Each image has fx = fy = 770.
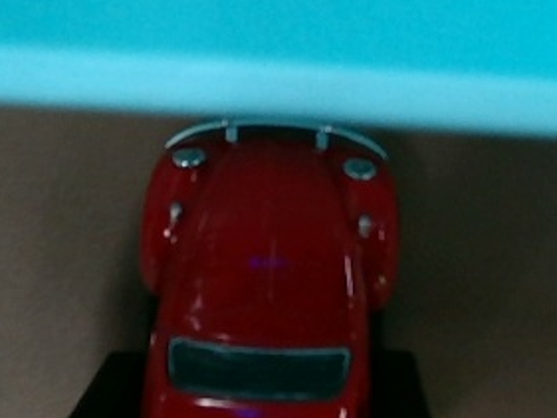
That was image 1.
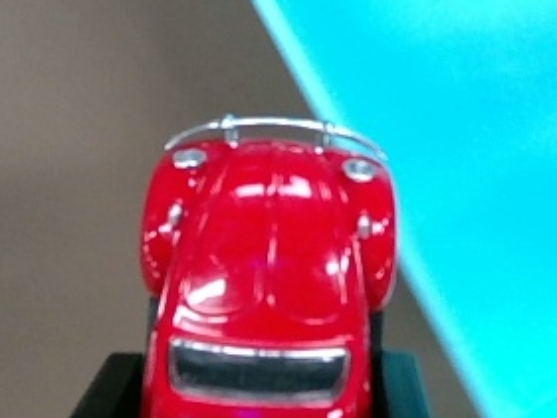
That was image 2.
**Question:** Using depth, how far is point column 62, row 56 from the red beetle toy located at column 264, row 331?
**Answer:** 21.1 centimeters

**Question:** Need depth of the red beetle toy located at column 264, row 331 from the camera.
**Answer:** 12.4 centimeters

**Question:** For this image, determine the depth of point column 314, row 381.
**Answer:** 12.4 centimeters

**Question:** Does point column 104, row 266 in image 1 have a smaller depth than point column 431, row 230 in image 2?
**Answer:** yes

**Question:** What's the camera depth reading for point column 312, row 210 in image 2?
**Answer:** 13.3 centimeters

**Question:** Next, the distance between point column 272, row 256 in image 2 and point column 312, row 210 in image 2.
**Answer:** 1.1 centimeters

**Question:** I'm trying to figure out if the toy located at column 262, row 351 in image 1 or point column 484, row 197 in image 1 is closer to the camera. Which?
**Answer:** the toy located at column 262, row 351 in image 1

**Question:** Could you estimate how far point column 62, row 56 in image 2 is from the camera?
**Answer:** 30.1 centimeters

